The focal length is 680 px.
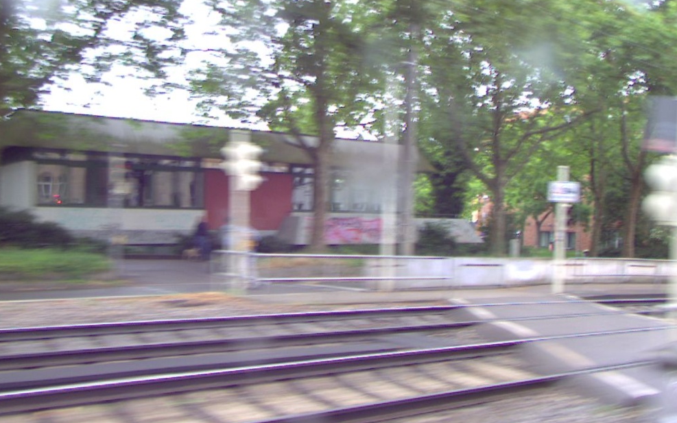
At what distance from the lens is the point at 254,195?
30625 millimetres

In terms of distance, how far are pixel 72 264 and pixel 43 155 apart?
1081 centimetres

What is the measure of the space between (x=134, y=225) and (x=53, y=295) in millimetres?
17339

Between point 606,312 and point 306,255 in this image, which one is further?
point 306,255

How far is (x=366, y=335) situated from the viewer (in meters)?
8.96

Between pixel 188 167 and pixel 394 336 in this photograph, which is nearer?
pixel 394 336

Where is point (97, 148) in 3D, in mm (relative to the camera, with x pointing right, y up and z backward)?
(-9681, 2467, -26270)

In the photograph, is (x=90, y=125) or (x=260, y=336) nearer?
(x=260, y=336)

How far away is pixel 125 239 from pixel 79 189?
926 cm

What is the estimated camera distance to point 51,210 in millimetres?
24702

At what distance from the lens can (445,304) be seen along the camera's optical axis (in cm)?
1366

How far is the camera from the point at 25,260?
14.8m

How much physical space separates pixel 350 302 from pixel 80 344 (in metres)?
6.38

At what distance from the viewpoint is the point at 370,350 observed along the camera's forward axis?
8115 millimetres

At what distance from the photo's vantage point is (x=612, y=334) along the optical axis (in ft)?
32.1

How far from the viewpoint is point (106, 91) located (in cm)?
2135

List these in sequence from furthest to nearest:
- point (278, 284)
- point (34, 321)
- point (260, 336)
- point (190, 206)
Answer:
point (190, 206), point (278, 284), point (34, 321), point (260, 336)

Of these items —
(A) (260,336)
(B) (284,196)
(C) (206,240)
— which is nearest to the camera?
(A) (260,336)

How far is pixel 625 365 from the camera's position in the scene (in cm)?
753

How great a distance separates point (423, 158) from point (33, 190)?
782 inches

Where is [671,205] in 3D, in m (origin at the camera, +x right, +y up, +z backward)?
(3.12, 0.04, -6.93)

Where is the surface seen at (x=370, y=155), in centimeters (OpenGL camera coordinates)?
(150, 264, -3416)

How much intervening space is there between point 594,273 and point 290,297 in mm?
14381
